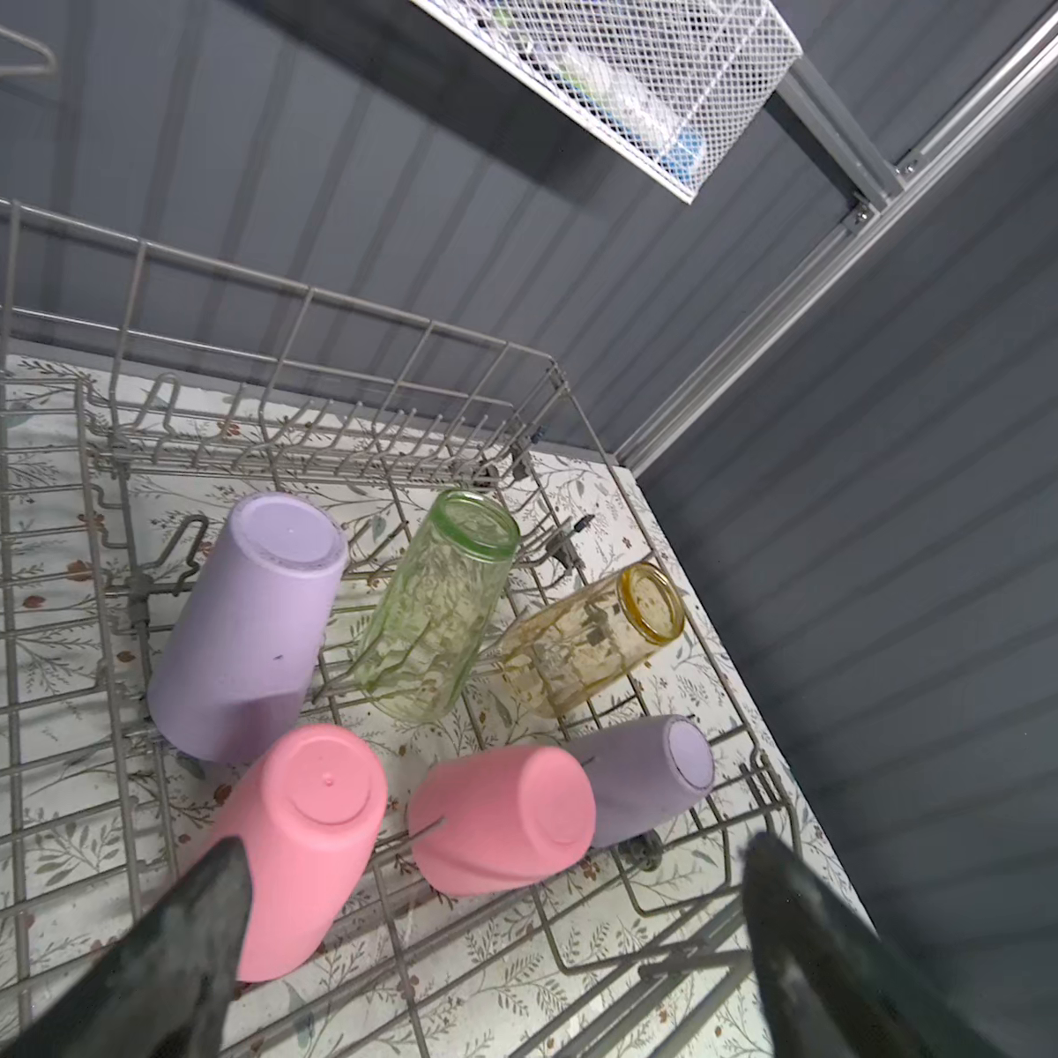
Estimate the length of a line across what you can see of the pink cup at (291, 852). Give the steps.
Physical span ≈ 6.9 cm
Edges: (222, 807), (352, 892)
Apparent span = √((352 - 222)² + (892 - 807)²) = 155 px
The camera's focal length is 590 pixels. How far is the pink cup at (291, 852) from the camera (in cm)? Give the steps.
Distance = focal length · physical span / apparent span = 590 · 6.9 / 155 = 26.3 cm
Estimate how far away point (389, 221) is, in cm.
52.3
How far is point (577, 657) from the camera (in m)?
0.446
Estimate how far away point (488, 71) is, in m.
0.456
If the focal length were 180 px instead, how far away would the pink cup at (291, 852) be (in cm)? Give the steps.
Distance = focal length · physical span / apparent span = 180 · 6.9 / 155 = 8.0 cm
